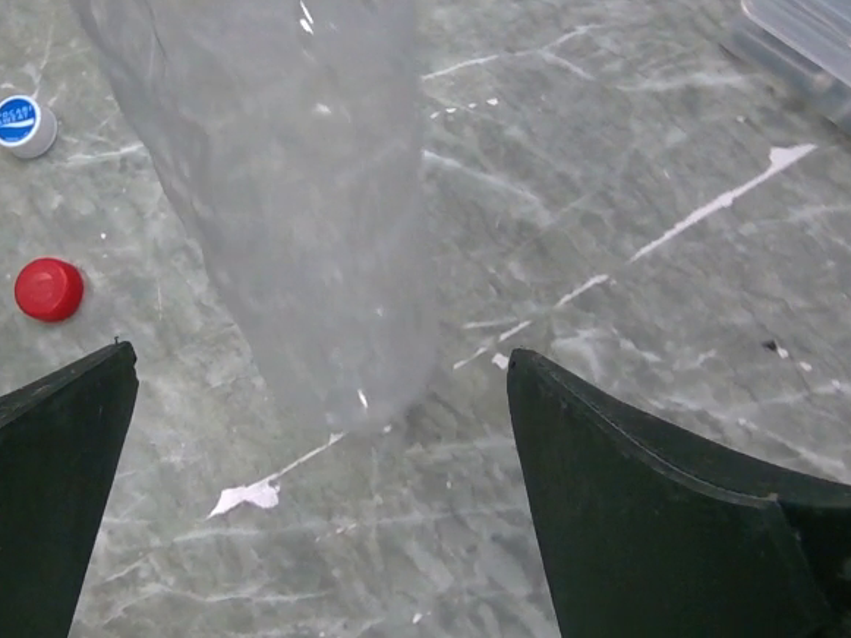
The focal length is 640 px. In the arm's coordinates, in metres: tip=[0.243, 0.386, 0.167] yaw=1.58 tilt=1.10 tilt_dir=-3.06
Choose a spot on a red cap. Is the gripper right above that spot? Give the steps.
Red cap: at (47, 290)
Where the gripper would land: (379, 397)
Offset right in the image ≈ -0.163 m
Offset up in the image ≈ 0.052 m
Image right, in the arm's axes = (cos(yaw), sin(yaw)) = (cos(1.58), sin(1.58)) = (-0.009, 1.000)
Image up, in the arm's axes = (-sin(yaw), cos(yaw)) = (-1.000, -0.009)
Move = offset right * image right + offset up * image up = -0.163 * (-0.009, 1.000) + 0.052 * (-1.000, -0.009) = (-0.051, -0.163) m
Target = tip + move = (0.243, 0.386) + (-0.051, -0.163) = (0.192, 0.223) m
Length of the move = sqrt((-0.051)^2 + (-0.163)^2) = 0.171 m
Lined up (within 0.02 m)? 0.171 >= 0.02, so no
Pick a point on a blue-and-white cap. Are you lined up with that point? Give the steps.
Blue-and-white cap: at (22, 123)
Where the gripper would land: (379, 397)
Offset right in the image ≈ -0.183 m
Offset up in the image ≈ 0.142 m
Image right, in the arm's axes = (cos(yaw), sin(yaw)) = (cos(1.58), sin(1.58)) = (-0.009, 1.000)
Image up, in the arm's axes = (-sin(yaw), cos(yaw)) = (-1.000, -0.009)
Move = offset right * image right + offset up * image up = -0.183 * (-0.009, 1.000) + 0.142 * (-1.000, -0.009) = (-0.140, -0.184) m
Target = tip + move = (0.243, 0.386) + (-0.140, -0.184) = (0.103, 0.202) m
Length of the move = sqrt((-0.140)^2 + (-0.184)^2) = 0.231 m
Lined up (within 0.02 m)? 0.231 >= 0.02, so no
